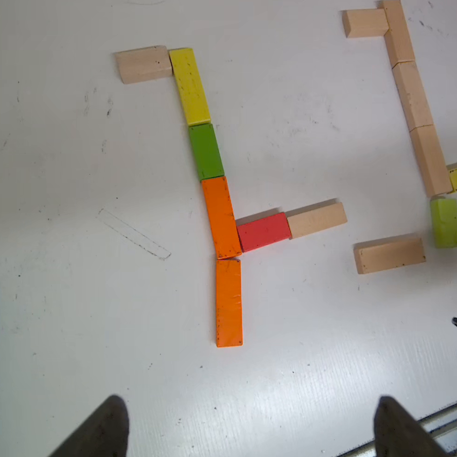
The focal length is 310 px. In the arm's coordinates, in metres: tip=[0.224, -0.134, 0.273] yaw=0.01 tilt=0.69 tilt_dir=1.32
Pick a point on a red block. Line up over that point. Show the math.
Red block: at (262, 231)
Spot straight below the gripper: (203, 333)
Offset right in the picture ≈ 0.064 m
Offset up in the picture ≈ 0.106 m
Picture right, in the arm's axes = (cos(yaw), sin(yaw)) = (cos(0.01), sin(0.01)) = (1.000, 0.010)
Picture up, in the arm's axes = (-sin(yaw), cos(yaw)) = (-0.010, 1.000)
Move = offset right · picture right + offset up · picture up = 0.064 · (1.000, 0.010) + 0.106 · (-0.010, 1.000) = (0.063, 0.107) m
New position = tip + move = (0.224, -0.134) + (0.063, 0.107) = (0.287, -0.027) m
Distance to move = √(0.063² + 0.107²) = 0.124 m
Lined up before the move (within 0.02 m)? 0.124 ≥ 0.02, so no
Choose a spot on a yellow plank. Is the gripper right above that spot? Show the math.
Yellow plank: at (190, 85)
Spot straight below the gripper: (203, 333)
Offset right in the picture ≈ -0.023 m
Offset up in the picture ≈ 0.269 m
Picture right, in the arm's axes = (cos(yaw), sin(yaw)) = (cos(0.01), sin(0.01)) = (1.000, 0.010)
Picture up, in the arm's axes = (-sin(yaw), cos(yaw)) = (-0.010, 1.000)
Move = offset right · picture right + offset up · picture up = -0.023 · (1.000, 0.010) + 0.269 · (-0.010, 1.000) = (-0.026, 0.269) m
New position = tip + move = (0.224, -0.134) + (-0.026, 0.269) = (0.198, 0.135) m
Distance to move = √((-0.026)² + 0.269²) = 0.270 m
Lined up (within 0.02 m)? 0.270 ≥ 0.02, so no
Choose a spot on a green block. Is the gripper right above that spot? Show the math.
Green block: at (206, 150)
Spot straight below the gripper: (203, 333)
Offset right in the picture ≈ -0.002 m
Offset up in the picture ≈ 0.194 m
Picture right, in the arm's axes = (cos(yaw), sin(yaw)) = (cos(0.01), sin(0.01)) = (1.000, 0.010)
Picture up, in the arm's axes = (-sin(yaw), cos(yaw)) = (-0.010, 1.000)
Move = offset right · picture right + offset up · picture up = -0.002 · (1.000, 0.010) + 0.194 · (-0.010, 1.000) = (-0.004, 0.194) m
New position = tip + move = (0.224, -0.134) + (-0.004, 0.194) = (0.220, 0.060) m
Distance to move = √((-0.004)² + 0.194²) = 0.194 m
Lined up (within 0.02 m)? 0.194 ≥ 0.02, so no
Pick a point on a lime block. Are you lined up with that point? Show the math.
Lime block: at (446, 222)
Spot straight below the gripper: (203, 333)
Offset right in the picture ≈ 0.305 m
Offset up in the picture ≈ 0.124 m
Picture right, in the arm's axes = (cos(yaw), sin(yaw)) = (cos(0.01), sin(0.01)) = (1.000, 0.010)
Picture up, in the arm's axes = (-sin(yaw), cos(yaw)) = (-0.010, 1.000)
Move = offset right · picture right + offset up · picture up = 0.305 · (1.000, 0.010) + 0.124 · (-0.010, 1.000) = (0.304, 0.127) m
New position = tip + move = (0.224, -0.134) + (0.304, 0.127) = (0.528, -0.007) m
Distance to move = √(0.304² + 0.127²) = 0.329 m
Lined up (within 0.02 m)? 0.329 ≥ 0.02, so no
